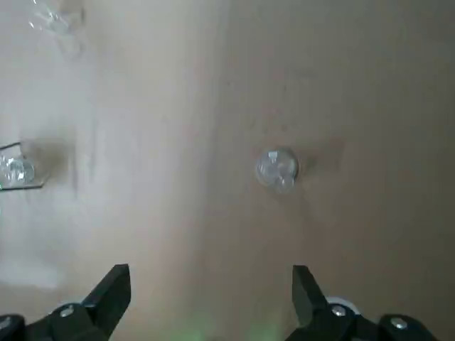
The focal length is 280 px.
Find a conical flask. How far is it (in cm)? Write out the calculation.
Location: (277, 167)
Endpoints: (258, 158), (297, 177)
Span in pixels = sqrt((297 - 258)^2 + (177 - 158)^2) = 43 px
Real span: about 9.4 cm
Depth = focal length * real span / span in pixels = 280 * 9.4 / 43 = 61.2 cm
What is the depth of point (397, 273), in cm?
62.1
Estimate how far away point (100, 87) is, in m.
0.603
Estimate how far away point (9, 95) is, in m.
0.619
